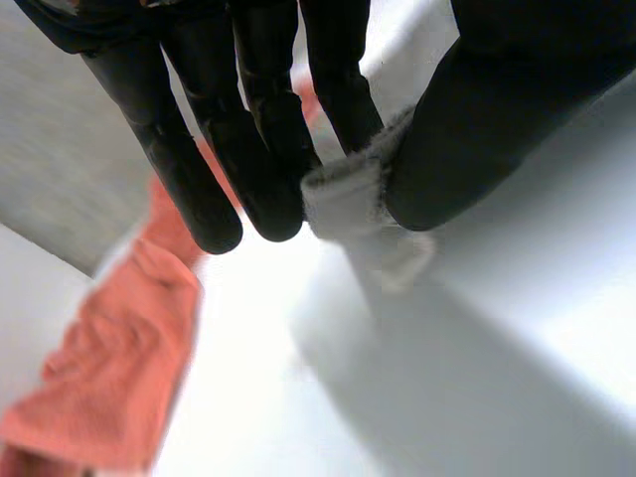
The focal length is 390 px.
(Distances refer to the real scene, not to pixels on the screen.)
1. How far would I have to move to get from point [11, 346] to point [67, 236] in a straight line? A rough figure will do.
28 cm
2. How far would I have to move to get from point [503, 422] to point [226, 359] in a straight line? A rough figure will do.
21 cm
3. How far would I have to move to get from point [260, 400] to point [52, 344] in a straight line? A rough figure will do.
39 cm
4. Determine whether point [226, 359] or point [260, 400] is closer to the camera.
point [260, 400]
5. Give me the depth of point [67, 236]. A rough figure will do.
68 cm
6. Tell me how far into the scene point [302, 306] sits, measured from the camera. A rough figure will do.
30 cm
7. farther from camera: point [503, 422] than point [52, 344]? Yes or no?
no
